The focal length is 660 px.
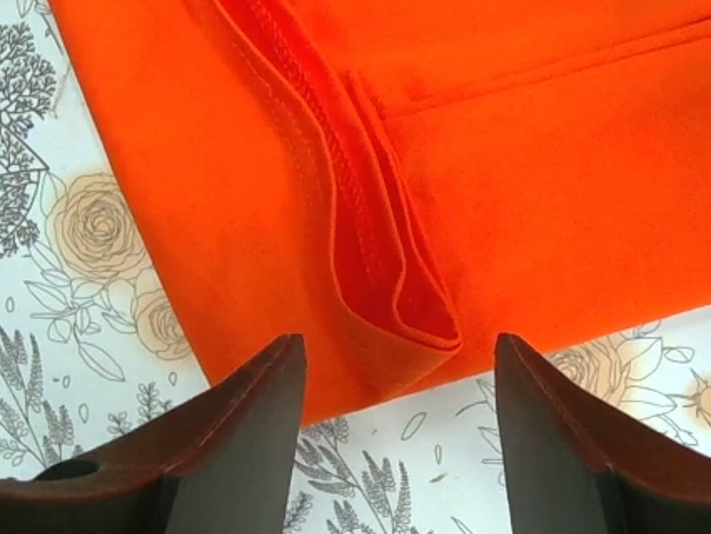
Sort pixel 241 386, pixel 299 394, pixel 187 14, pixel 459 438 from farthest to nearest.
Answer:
pixel 459 438 → pixel 187 14 → pixel 299 394 → pixel 241 386

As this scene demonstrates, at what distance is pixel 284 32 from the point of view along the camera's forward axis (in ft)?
0.658

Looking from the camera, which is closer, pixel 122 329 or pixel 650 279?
pixel 650 279

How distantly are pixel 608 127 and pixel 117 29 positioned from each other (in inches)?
6.31

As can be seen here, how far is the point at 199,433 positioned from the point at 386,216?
11.2 centimetres

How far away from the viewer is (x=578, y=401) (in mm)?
101

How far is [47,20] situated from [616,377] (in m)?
0.235

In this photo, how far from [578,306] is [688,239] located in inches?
1.66

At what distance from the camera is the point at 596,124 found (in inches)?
8.08

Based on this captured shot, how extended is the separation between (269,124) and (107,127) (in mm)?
56

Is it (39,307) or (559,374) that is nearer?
(559,374)

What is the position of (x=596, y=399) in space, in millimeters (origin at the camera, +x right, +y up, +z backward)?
(39, -21, -103)

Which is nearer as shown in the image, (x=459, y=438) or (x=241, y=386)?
(x=241, y=386)

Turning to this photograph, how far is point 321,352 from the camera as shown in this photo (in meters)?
0.204

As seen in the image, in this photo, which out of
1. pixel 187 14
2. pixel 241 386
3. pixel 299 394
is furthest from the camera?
pixel 187 14

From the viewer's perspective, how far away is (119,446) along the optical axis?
8.7 cm

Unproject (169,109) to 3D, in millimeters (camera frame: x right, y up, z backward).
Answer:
(-59, 51, -215)

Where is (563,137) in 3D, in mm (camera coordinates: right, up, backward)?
(67, 42, -206)

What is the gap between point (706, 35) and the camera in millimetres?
198

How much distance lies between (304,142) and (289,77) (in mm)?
20

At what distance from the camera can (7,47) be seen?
0.782ft

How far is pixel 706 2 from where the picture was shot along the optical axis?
198 mm

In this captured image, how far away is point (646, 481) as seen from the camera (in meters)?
0.069
